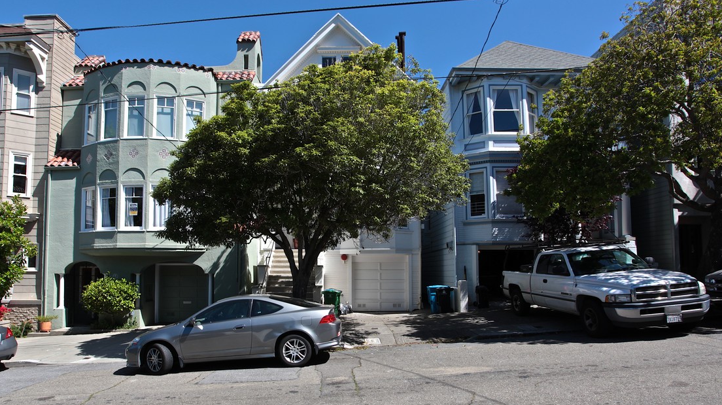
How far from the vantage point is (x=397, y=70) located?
12980 millimetres

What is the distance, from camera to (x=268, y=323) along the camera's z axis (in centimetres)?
942

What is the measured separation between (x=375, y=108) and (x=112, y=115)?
10.4 meters

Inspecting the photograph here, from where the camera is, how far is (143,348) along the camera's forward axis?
30.9 feet

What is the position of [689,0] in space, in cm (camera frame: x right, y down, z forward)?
(774, -475, 1278)

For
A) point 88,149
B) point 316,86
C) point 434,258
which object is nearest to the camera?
point 316,86

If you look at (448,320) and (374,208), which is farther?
(448,320)

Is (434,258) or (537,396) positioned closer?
(537,396)

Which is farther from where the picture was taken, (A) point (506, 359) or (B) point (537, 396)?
(A) point (506, 359)

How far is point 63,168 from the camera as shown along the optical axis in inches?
696

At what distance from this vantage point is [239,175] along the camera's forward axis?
1123cm

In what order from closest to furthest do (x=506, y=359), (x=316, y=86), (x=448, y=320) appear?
(x=506, y=359), (x=316, y=86), (x=448, y=320)

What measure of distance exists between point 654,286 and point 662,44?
18.1 ft

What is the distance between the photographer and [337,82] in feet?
36.4

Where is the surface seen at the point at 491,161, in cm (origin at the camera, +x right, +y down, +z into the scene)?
(449, -142, 1844)

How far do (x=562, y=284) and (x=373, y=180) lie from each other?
5099mm

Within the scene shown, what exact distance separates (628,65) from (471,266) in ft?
27.0

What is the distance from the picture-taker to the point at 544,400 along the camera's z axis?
6.40 m

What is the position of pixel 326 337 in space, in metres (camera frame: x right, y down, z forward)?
(-0.62, 2.43, 9.49)

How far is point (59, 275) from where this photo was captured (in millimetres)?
17501

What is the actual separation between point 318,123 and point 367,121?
1032mm

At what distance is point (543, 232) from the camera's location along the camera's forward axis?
55.3ft

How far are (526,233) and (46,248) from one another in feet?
52.5
